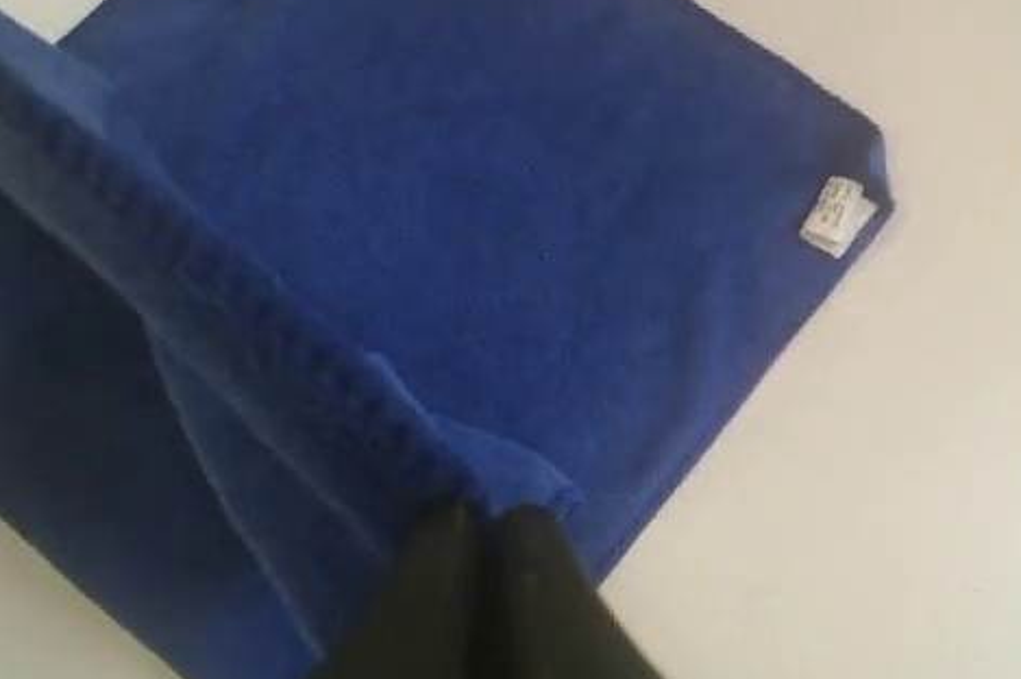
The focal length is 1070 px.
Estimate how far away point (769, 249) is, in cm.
39.7
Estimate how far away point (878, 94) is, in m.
0.420
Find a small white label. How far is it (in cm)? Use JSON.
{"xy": [837, 214], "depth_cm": 40.2}
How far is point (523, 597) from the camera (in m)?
0.094
